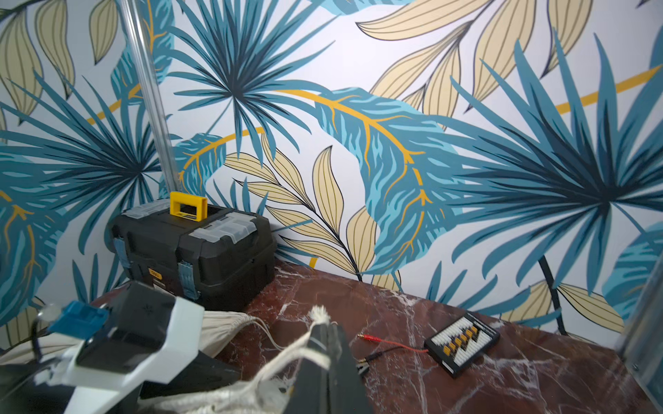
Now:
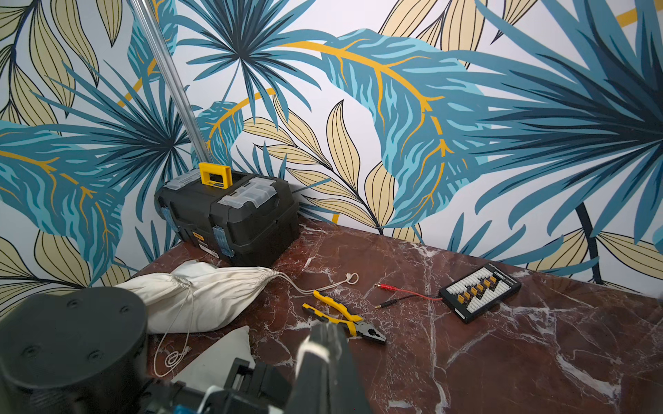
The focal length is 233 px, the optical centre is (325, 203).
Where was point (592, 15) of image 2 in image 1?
[538, 102]
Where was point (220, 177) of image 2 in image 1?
[193, 208]
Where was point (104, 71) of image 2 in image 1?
[79, 86]
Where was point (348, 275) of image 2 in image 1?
hidden
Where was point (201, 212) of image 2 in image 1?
[166, 245]
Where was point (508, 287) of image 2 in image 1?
[489, 337]
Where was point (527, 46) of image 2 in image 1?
[492, 119]
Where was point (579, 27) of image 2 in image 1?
[530, 110]
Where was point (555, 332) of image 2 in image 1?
[538, 386]
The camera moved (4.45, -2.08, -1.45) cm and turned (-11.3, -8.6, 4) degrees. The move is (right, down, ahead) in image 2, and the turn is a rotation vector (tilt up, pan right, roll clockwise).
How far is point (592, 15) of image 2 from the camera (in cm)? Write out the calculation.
In image 1: (538, 102)
Lens distortion: small, but non-square pixels can throw off triangulation
Estimated depth ≈ 32.3 cm
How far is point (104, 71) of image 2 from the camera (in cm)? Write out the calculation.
In image 1: (79, 86)
Lens distortion: small, but non-square pixels can throw off triangulation
Estimated depth ≈ 61.5 cm
